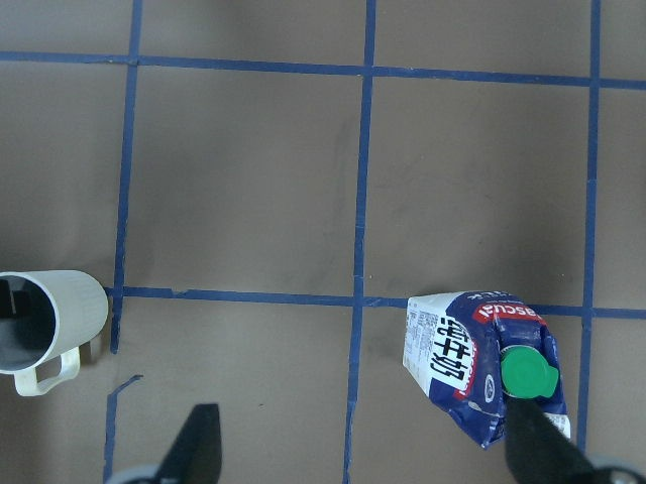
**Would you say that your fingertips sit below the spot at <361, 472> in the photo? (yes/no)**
No.

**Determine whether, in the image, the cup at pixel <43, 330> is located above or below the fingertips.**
Above.

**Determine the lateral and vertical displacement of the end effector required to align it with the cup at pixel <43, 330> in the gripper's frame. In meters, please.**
0.291 m to the left and 0.063 m down.

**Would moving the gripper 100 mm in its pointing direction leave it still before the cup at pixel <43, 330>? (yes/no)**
Yes.

